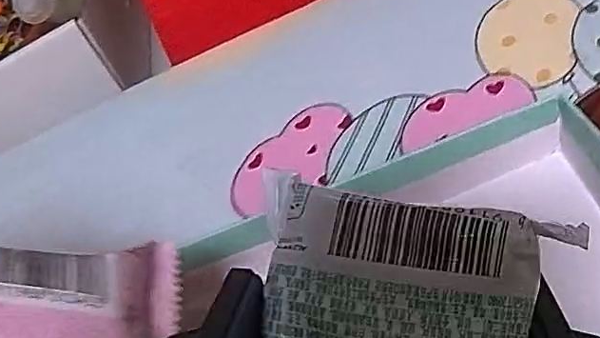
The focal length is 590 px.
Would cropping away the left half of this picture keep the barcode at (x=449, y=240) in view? Yes
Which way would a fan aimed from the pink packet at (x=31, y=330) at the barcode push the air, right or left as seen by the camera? Right
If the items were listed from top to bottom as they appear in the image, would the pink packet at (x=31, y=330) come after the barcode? Yes
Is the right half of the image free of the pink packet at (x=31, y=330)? Yes
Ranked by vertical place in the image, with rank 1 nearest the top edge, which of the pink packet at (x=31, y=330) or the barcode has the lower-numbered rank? The barcode
